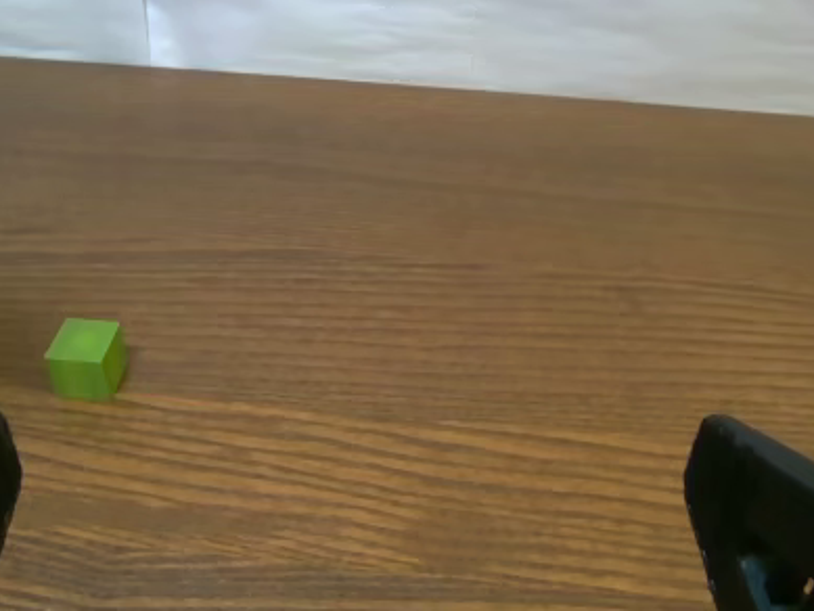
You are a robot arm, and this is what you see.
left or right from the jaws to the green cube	left
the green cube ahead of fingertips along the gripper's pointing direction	17.4 cm
